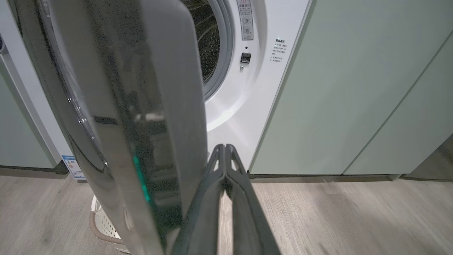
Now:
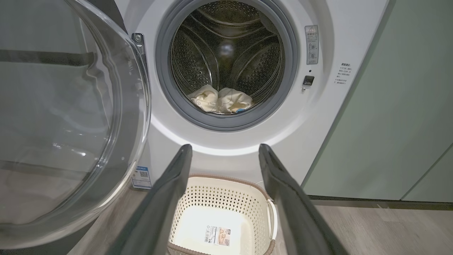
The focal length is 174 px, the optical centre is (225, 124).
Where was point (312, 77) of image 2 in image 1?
[249, 54]
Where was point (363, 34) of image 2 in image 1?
[295, 8]
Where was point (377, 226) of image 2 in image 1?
[321, 198]
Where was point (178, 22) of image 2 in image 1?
out of view
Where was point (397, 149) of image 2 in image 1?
[335, 127]
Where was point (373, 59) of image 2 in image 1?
[307, 36]
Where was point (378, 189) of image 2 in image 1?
[322, 165]
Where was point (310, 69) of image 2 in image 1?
[246, 46]
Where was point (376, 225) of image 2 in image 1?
[320, 197]
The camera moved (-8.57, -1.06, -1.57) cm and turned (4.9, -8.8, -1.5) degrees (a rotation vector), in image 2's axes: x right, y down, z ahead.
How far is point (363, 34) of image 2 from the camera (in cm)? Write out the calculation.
Same point in image 1: (295, 8)
Lens distortion: too large to triangulate
Estimated depth ≈ 32.8 cm
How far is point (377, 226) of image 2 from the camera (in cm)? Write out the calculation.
Same point in image 1: (321, 198)
Lens distortion: too large to triangulate
Estimated depth ≈ 61.6 cm
